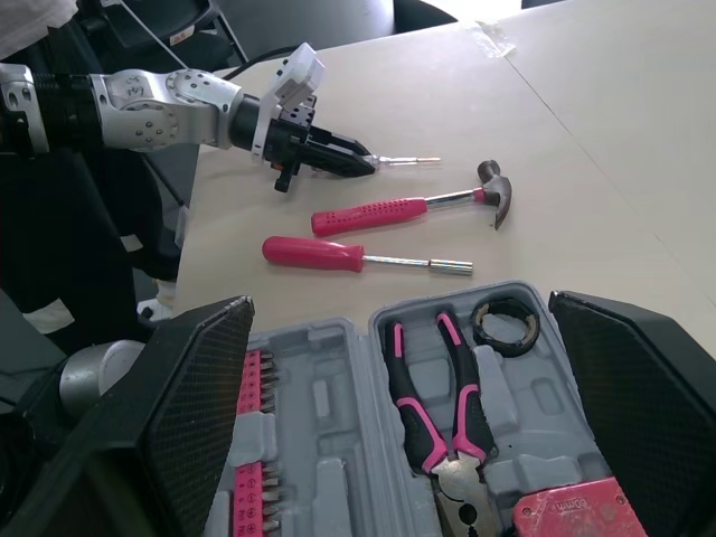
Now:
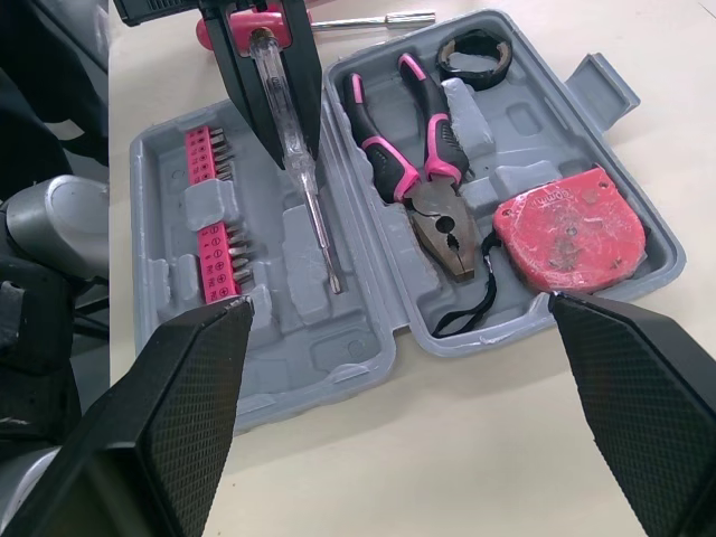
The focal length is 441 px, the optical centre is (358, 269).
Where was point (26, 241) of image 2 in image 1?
[72, 406]
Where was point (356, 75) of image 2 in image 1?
[398, 325]
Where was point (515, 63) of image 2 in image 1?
[541, 338]
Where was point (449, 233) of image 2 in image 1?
[471, 525]
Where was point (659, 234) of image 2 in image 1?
out of view
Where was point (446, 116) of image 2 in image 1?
[476, 387]
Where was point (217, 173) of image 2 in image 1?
[262, 404]
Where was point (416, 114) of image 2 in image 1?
[449, 371]
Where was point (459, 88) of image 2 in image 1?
[489, 358]
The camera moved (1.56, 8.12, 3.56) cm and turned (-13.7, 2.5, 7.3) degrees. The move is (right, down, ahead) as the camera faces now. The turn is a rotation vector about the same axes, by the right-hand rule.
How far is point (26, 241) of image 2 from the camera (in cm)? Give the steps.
Same point in image 1: (72, 406)
Lens distortion: small
With the camera's turn undone = (72, 406) rotated by (13.7, -2.5, -7.3) degrees = (73, 334)
Parallax in y = 334 − 241 = 93 px
Pixels from centre = 334 − 269 = 65 px
Depth = (focal length × move down − pixels from centre × move ahead) ÷ parallax = (441 × 8.12 − 65 × 3.56) ÷ 93 = (3580.92 − 231.4) ÷ 93 = 3349.52 ÷ 93 = 36.0 cm
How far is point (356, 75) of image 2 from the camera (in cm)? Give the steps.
Same point in image 1: (398, 325)
Lens distortion: small
With the camera's turn undone = (398, 325) rotated by (13.7, -2.5, -7.3) degrees = (379, 215)
Parallax in y = 215 − 75 = 140 px
Pixels from centre = 215 − 269 = -54 px
Depth = (focal length × move down − pixels from centre × move ahead) ÷ parallax = (441 × 8.12 − (-54) × 3.56) ÷ 140 = (3580.92 − (-192.24)) ÷ 140 = 3773.16 ÷ 140 = 27.0 cm
